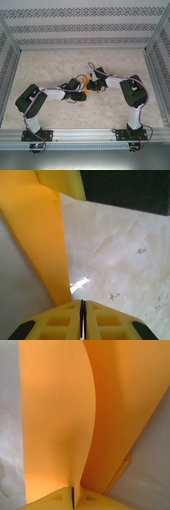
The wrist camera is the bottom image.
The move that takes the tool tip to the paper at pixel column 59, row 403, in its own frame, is 7 mm left, 42 mm up and 17 mm forward.
